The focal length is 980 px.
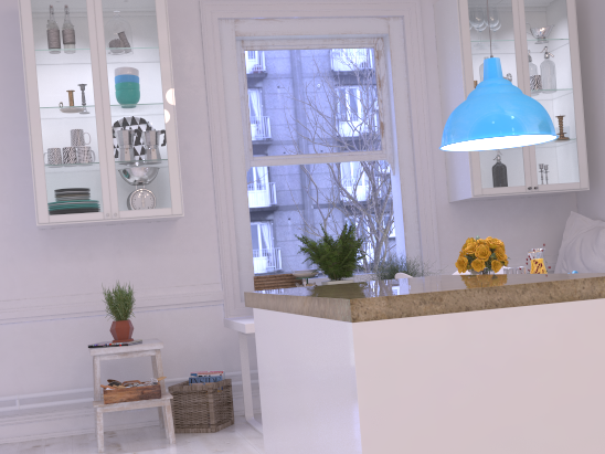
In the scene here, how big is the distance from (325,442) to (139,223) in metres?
4.04

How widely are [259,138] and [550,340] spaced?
4.54 m

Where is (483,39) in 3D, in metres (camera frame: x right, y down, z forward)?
(1.13, -1.18, 6.18)

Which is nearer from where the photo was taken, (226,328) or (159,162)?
(159,162)

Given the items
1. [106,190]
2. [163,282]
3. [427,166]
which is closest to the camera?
[106,190]

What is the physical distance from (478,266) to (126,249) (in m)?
2.44

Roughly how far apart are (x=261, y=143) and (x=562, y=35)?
205cm

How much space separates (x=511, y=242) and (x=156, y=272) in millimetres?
2382

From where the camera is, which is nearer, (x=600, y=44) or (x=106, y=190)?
(x=106, y=190)

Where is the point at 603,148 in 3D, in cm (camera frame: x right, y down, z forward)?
(196, -51, 635)

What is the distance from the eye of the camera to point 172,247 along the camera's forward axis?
6051mm

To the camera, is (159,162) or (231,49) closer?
(159,162)

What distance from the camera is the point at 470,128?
4.49m

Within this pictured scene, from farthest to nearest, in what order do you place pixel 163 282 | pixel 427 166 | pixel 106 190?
pixel 427 166, pixel 163 282, pixel 106 190

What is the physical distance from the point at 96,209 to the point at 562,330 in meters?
3.99

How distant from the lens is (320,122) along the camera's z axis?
6.47 meters

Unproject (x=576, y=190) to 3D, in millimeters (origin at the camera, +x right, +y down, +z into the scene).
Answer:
(1769, -234, 6287)

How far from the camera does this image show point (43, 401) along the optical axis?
19.1 feet

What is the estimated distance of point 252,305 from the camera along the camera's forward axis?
2883 mm

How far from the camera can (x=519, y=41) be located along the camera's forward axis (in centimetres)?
624

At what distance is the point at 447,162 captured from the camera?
21.2ft

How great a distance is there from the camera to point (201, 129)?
6134 mm

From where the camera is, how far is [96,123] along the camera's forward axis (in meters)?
5.60
